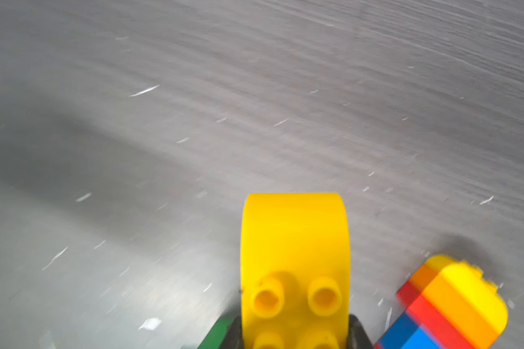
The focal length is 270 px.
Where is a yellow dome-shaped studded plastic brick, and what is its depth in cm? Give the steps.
Position in the image: (294, 227)
Opposite edges: (241, 290), (348, 290)
Size in the image = 348 - 241 = 107 px
Physical size ~ 3.1 cm
Distance from the camera = focal length * physical size / size in the image = 270 * 3.1 / 107 = 7.8 cm
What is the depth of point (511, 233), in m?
0.247
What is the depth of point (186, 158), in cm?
26.9
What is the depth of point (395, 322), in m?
0.244
